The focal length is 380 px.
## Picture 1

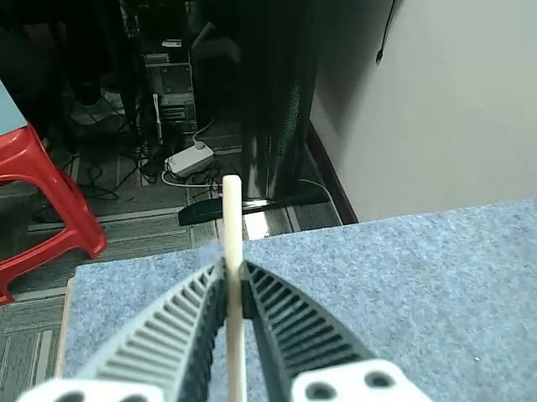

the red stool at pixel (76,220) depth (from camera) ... 0.938m.
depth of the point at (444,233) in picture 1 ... 0.336m.
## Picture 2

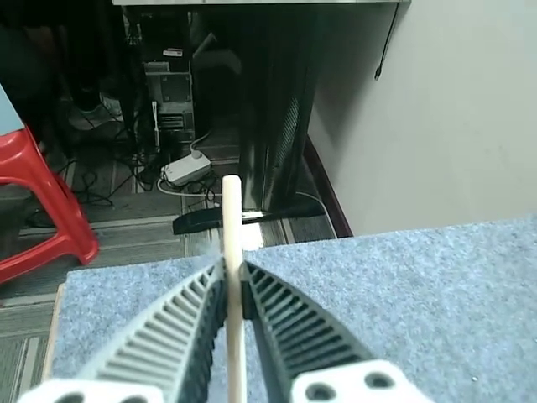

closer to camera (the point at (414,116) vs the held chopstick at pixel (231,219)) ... The held chopstick at pixel (231,219).
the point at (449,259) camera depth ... 0.329m.
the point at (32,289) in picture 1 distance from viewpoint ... 1.015m.
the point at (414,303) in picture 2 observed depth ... 0.299m.
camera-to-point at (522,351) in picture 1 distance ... 0.278m.
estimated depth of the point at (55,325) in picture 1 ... 0.962m.
